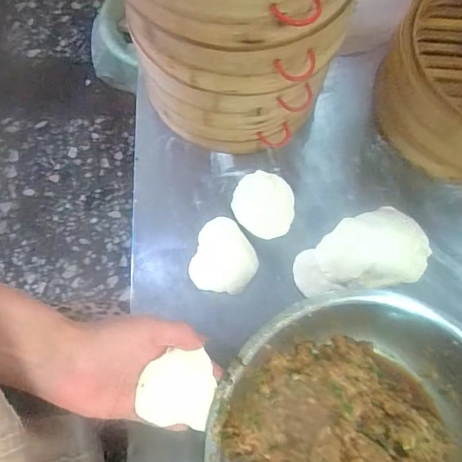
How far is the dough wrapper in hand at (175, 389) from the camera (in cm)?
35.3
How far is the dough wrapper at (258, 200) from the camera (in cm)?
50.2
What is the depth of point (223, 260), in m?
0.479
